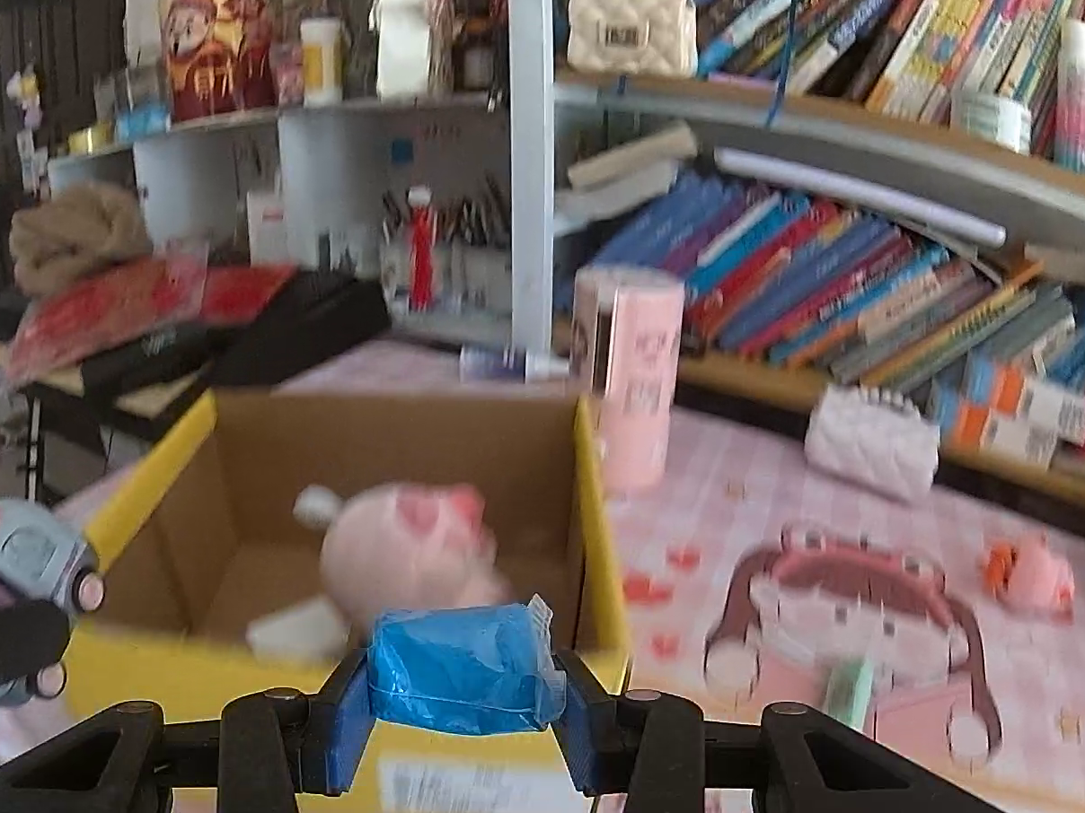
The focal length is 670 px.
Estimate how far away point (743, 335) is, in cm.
66.2
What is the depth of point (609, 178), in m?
0.63
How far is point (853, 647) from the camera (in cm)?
36.8
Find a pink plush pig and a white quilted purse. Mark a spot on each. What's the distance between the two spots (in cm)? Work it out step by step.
Pink plush pig: at (400, 547), depth ≈ 28.8 cm
White quilted purse: at (624, 30), depth ≈ 49.5 cm
Offset across the image ≈ 49.6 cm
Depth offset = 49.5 - 28.8 = 20.7 cm
Straight-line distance = sqrt(offset across the image^2 + depth offset^2) = sqrt(49.6^2 + 20.7^2) = 53.7 cm
